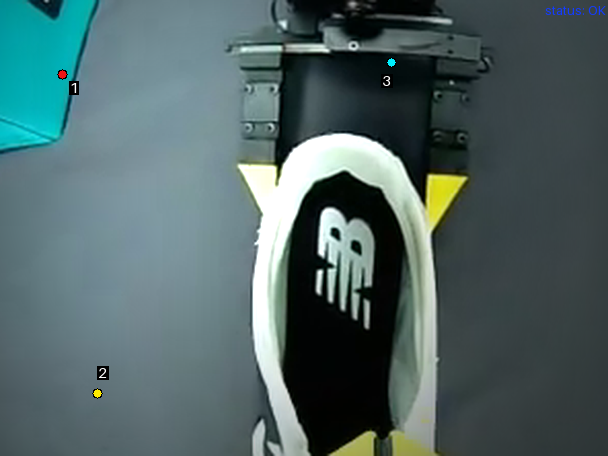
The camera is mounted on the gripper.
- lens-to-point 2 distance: 28cm
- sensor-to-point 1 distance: 28cm
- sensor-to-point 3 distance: 20cm
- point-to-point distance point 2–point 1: 23cm
